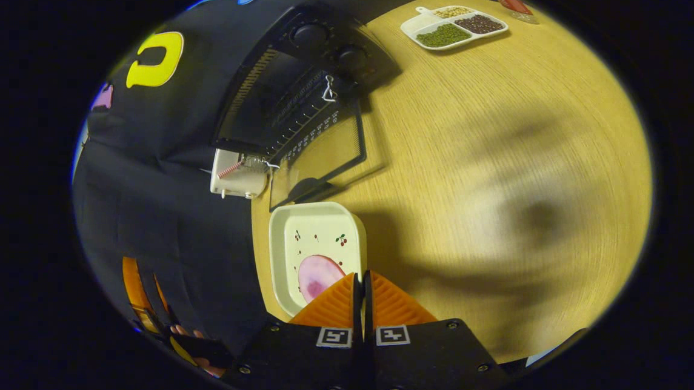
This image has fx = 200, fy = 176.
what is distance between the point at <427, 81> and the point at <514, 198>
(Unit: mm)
162mm
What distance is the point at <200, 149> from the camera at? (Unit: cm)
73.2cm
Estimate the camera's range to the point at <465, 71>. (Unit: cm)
13.0cm
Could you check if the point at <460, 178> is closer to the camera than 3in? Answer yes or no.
no
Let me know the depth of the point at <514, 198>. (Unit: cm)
10.2cm
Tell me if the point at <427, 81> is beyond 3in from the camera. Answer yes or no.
yes
